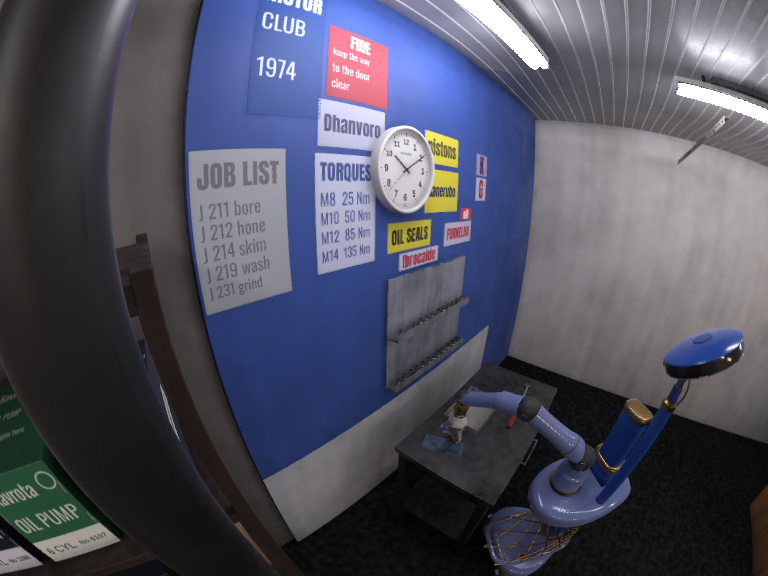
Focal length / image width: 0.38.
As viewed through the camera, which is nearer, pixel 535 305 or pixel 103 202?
pixel 103 202

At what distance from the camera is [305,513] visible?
4.122 ft

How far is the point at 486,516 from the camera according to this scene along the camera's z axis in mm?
1344

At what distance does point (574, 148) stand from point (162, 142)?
10.540ft

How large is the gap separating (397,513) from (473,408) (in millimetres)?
871

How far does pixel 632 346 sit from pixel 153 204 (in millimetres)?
3753

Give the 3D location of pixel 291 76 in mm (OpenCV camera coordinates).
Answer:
(-288, -659, 705)

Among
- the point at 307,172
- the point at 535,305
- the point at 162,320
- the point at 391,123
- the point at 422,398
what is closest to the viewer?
the point at 162,320

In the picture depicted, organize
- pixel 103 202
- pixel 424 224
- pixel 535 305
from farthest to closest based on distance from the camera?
1. pixel 535 305
2. pixel 424 224
3. pixel 103 202

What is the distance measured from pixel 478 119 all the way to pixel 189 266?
1760mm

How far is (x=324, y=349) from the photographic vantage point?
43.76 inches

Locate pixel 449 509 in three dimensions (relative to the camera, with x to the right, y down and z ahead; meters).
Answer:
(0.395, 1.337, 1.364)

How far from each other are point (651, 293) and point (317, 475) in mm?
3244

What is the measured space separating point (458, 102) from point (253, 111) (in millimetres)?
1188

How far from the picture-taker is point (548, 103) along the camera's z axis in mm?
1841

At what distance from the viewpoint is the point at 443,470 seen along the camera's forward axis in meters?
1.10

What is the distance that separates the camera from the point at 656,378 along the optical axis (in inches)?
80.84

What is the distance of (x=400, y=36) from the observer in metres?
0.95

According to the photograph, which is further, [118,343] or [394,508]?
[394,508]

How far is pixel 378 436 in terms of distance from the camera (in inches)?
62.02

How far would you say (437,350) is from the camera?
1.76 metres

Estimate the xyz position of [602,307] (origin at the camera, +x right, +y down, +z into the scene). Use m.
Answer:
(2.301, 0.205, 2.448)

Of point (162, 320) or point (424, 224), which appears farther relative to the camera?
point (424, 224)
